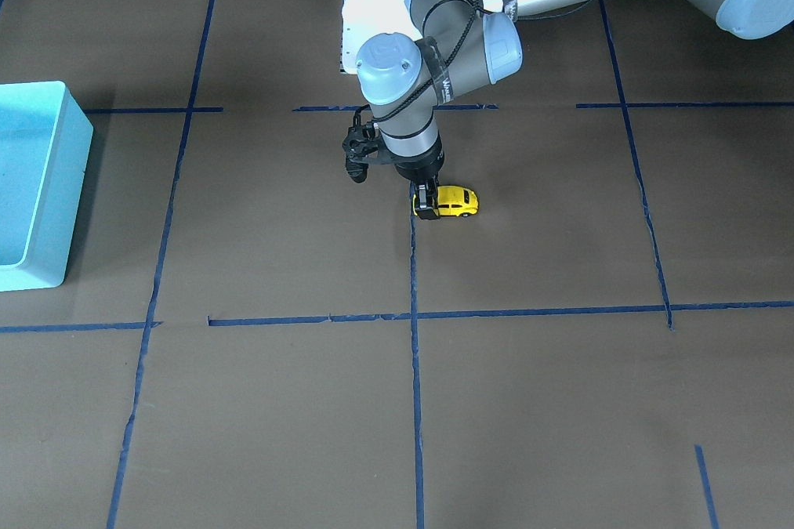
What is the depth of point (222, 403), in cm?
77.1
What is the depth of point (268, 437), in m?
0.76
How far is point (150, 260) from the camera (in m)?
0.85
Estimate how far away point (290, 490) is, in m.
0.73
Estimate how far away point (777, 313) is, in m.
0.86
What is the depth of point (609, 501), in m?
0.73
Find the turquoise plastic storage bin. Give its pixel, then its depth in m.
(18, 153), 0.917 m
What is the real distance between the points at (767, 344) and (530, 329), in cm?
37.2
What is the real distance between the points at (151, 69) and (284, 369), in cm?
63.8
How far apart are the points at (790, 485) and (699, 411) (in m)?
0.15
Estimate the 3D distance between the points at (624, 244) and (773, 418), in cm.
33.3
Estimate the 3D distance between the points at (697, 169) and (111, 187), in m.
1.01
